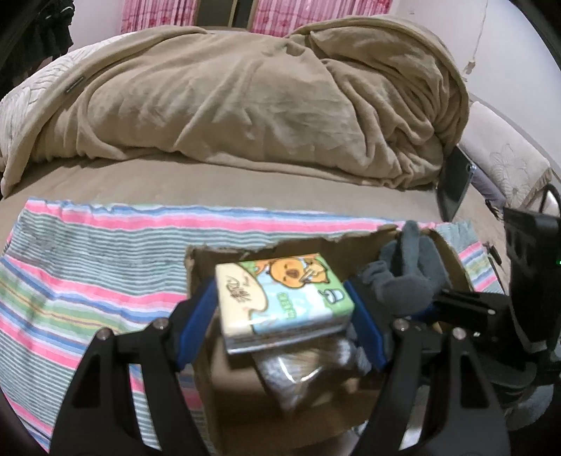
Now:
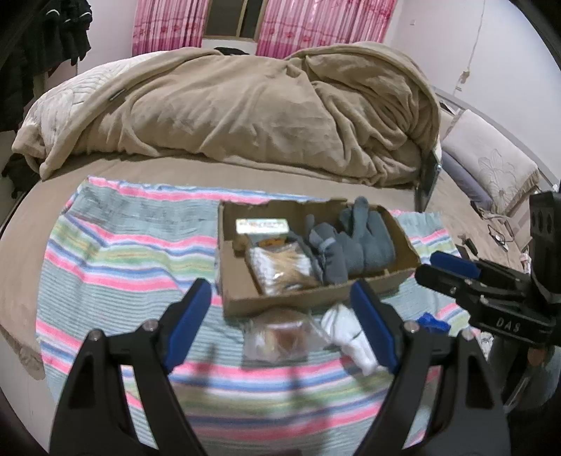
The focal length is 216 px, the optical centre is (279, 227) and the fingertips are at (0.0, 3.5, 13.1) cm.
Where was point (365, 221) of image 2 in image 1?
[419, 256]
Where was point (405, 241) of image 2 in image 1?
[462, 272]
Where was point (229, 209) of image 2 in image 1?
[205, 258]
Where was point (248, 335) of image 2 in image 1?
out of view
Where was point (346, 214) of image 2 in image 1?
[390, 248]
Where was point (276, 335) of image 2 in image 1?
out of view
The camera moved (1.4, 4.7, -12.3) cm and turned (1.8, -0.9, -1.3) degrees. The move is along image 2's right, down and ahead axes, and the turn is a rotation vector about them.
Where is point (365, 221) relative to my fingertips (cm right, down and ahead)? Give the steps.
Match in image 1: (419, 256)
Lens distortion: too large to triangulate
Depth ≈ 30.2 cm
Right of the camera ≈ 12.9 cm
Down from the camera ≈ -0.8 cm
From the fingertips = (right, down, depth) - fingertips = (12.9, -0.8, 30.2) - (0.0, 3.5, 13.1) = (12.9, -4.3, 17.1) cm
Between the fingers? no
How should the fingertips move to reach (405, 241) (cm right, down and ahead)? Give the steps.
Match in image 1: (462, 272)
Lens distortion: too large to triangulate
Depth ≈ 27.7 cm
Right of the camera ≈ 18.6 cm
Down from the camera ≈ 2.1 cm
From the fingertips = (right, down, depth) - fingertips = (18.6, 2.1, 27.7) - (0.0, 3.5, 13.1) = (18.6, -1.4, 14.6) cm
Between the fingers? no
